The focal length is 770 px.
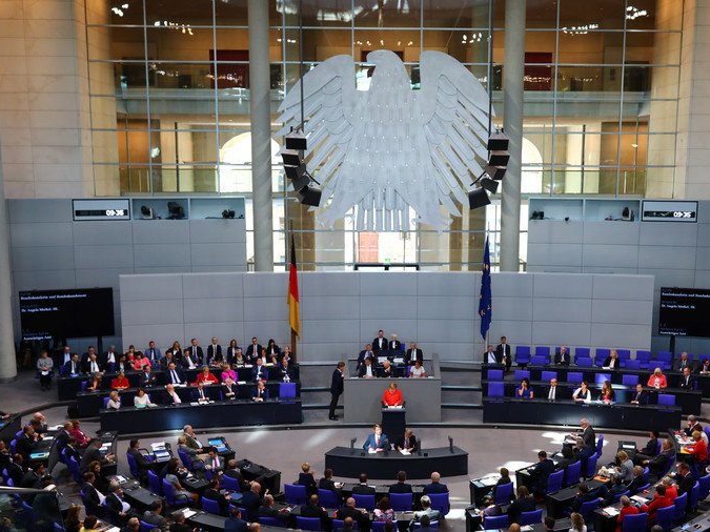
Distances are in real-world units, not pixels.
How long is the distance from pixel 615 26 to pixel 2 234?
18.0 m

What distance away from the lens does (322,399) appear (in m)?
18.4

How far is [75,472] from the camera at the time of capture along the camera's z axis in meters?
13.6

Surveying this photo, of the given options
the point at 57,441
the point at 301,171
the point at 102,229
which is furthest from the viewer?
the point at 102,229

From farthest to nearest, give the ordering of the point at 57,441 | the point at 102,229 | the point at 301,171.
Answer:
1. the point at 102,229
2. the point at 301,171
3. the point at 57,441

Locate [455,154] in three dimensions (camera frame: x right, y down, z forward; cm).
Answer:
(262, -290, 1989)

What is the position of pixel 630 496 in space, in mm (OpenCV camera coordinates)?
(4245, 3559, 11691)

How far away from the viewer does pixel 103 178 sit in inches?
920

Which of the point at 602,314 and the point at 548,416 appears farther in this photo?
the point at 602,314

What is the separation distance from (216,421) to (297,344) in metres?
4.41

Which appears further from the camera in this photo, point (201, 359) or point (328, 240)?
point (328, 240)

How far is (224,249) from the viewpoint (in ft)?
72.3

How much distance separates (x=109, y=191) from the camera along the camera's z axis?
2373cm

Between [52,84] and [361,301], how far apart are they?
1064cm

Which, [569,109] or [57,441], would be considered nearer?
[57,441]

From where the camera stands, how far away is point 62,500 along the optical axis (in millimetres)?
11466

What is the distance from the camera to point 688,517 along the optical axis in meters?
12.0

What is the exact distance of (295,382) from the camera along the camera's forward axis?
17.6 m

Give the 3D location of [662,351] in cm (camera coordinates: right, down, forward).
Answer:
(829, 232, 2044)

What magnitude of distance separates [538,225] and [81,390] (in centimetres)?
1254

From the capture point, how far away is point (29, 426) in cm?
1415

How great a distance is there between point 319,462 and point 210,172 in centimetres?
1152

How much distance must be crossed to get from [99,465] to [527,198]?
15413mm
